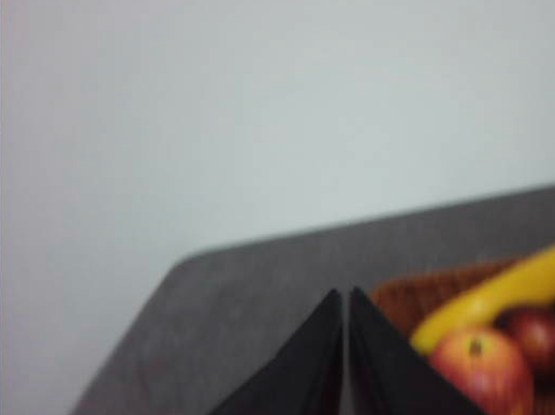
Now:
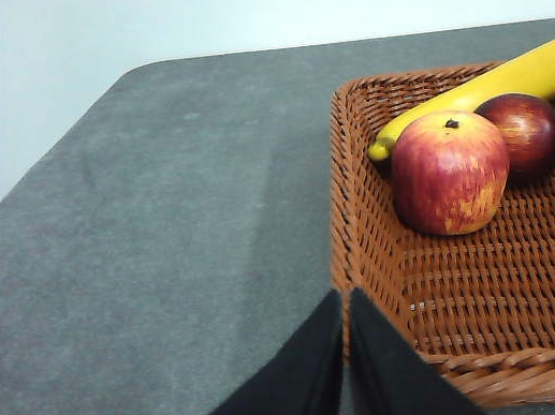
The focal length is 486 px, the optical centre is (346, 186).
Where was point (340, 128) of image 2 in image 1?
hidden
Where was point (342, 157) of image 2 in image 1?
hidden
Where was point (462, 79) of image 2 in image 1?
[479, 280]
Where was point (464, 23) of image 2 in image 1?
[475, 196]
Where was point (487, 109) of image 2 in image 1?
[506, 320]
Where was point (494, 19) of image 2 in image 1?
[502, 192]
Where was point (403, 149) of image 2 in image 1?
hidden
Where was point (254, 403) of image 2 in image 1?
on the gripper
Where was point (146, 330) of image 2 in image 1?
out of view
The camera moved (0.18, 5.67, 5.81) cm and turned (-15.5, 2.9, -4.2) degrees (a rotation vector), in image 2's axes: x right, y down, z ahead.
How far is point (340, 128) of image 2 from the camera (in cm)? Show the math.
Same point in image 1: hidden, so can't triangulate
Depth ~ 33.1 cm
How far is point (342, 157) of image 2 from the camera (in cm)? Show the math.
Same point in image 1: hidden, so can't triangulate
Depth ~ 29.8 cm
